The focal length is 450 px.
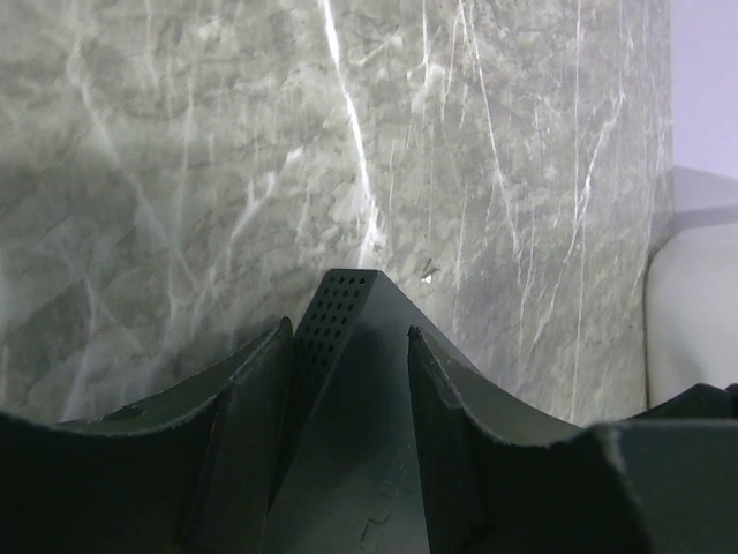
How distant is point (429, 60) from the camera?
0.689ft

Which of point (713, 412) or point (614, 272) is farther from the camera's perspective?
point (614, 272)

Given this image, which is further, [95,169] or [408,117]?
[408,117]

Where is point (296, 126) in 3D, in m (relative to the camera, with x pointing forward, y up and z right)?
(0.156, 0.053, -0.024)

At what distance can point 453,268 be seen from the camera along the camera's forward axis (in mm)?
229

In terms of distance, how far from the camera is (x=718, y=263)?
0.467 metres

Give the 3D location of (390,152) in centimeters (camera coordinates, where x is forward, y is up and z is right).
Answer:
(19.2, 5.4, 1.0)

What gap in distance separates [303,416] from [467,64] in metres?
0.195

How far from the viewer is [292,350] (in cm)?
14.6

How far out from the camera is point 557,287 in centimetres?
32.8

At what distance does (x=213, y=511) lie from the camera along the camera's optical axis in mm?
76

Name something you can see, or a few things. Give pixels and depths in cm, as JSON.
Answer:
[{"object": "switch", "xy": [352, 347], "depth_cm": 14.6}]

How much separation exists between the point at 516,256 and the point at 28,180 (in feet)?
0.804

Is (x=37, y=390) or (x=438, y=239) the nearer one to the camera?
(x=37, y=390)

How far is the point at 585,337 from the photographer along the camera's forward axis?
14.70 inches

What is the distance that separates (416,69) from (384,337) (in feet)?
0.412

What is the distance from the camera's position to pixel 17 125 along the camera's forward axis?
3.95 inches

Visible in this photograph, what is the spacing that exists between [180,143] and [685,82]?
0.735m
